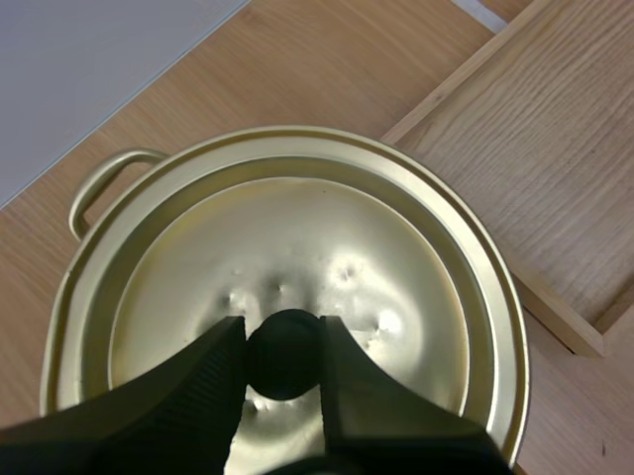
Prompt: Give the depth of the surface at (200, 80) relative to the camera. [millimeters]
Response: Approximately 262 millimeters

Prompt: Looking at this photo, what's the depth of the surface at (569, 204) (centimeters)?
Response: Approximately 21.9 centimeters

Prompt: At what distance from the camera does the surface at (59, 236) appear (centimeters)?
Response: Approximately 24.3 centimeters

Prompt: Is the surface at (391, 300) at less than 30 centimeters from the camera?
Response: Yes

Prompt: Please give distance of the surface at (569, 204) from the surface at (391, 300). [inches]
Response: Approximately 5.5 inches

